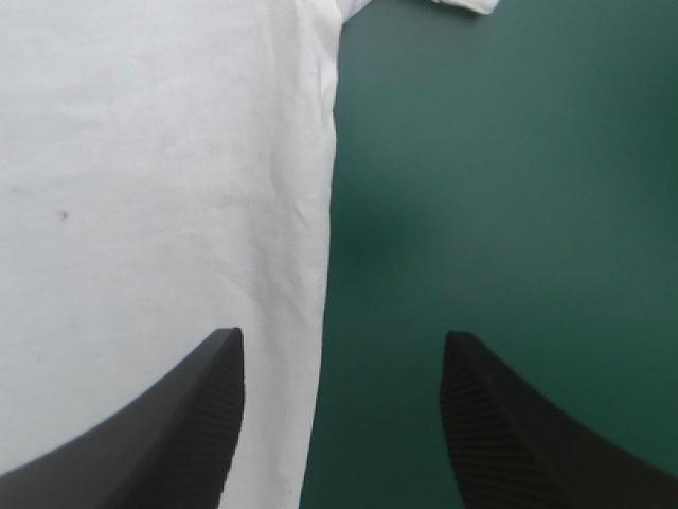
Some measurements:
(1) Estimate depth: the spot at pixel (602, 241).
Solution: 190 mm.
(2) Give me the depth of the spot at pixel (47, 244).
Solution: 173 mm.
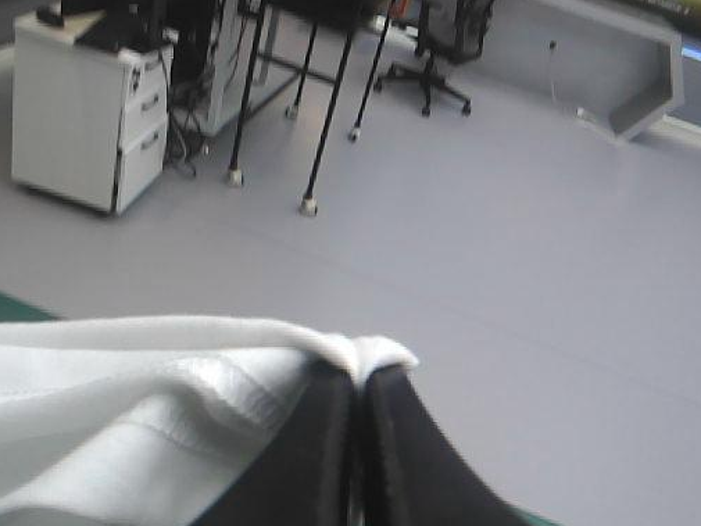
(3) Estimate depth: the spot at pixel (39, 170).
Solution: 1897 mm.
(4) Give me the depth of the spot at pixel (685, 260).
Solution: 2512 mm.
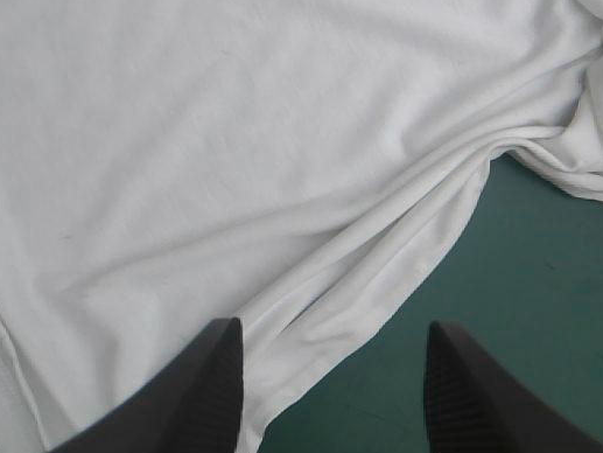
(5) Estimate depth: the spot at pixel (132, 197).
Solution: 290 mm.
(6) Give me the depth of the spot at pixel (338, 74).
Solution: 286 mm.
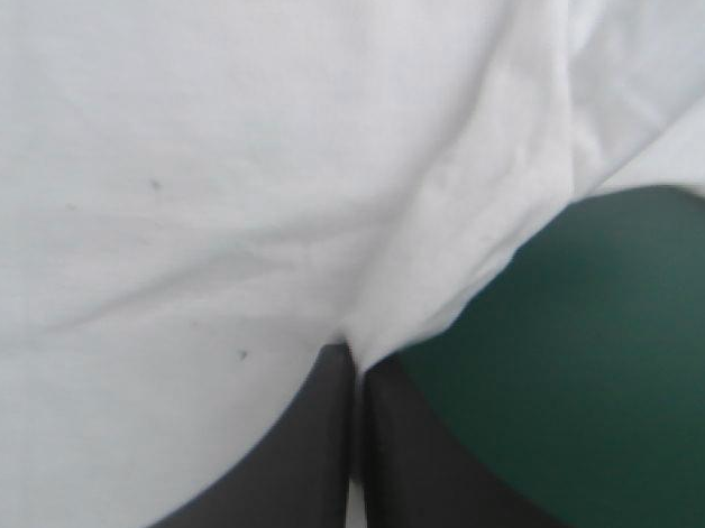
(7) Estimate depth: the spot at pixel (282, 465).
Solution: 75 mm.
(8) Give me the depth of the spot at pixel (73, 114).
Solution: 140 mm.
